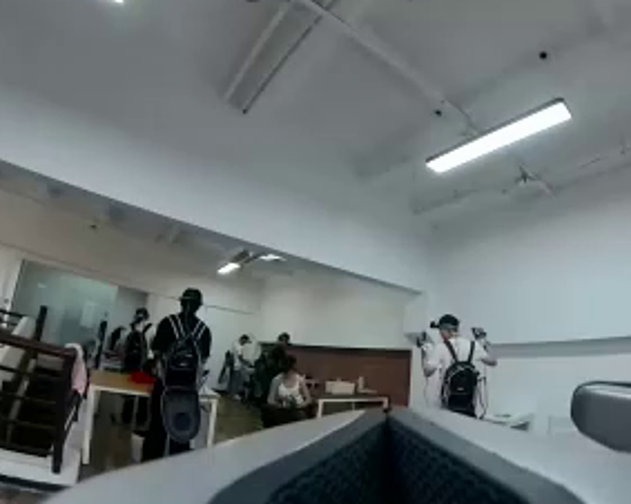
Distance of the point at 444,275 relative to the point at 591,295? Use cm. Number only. 196
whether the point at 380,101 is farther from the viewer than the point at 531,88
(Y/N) Y
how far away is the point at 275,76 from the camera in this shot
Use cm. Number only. 287
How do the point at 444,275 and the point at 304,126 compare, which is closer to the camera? point at 304,126
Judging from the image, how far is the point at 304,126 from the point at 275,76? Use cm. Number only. 88
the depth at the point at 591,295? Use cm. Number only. 259
